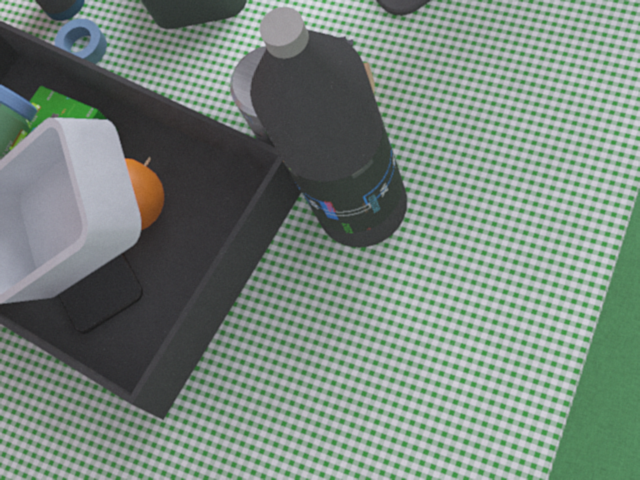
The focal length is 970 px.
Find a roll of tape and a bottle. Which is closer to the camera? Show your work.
Roll of tape: at (78, 32), depth: about 106.3 cm
Bottle: at (328, 130), depth: about 69.9 cm
Comparison: 69.9 < 106.3
Closer to the camera: bottle
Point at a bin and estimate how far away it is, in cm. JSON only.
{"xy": [53, 209], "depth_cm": 89.7}
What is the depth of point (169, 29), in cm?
105.0
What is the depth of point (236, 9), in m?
1.030
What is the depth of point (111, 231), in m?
0.792
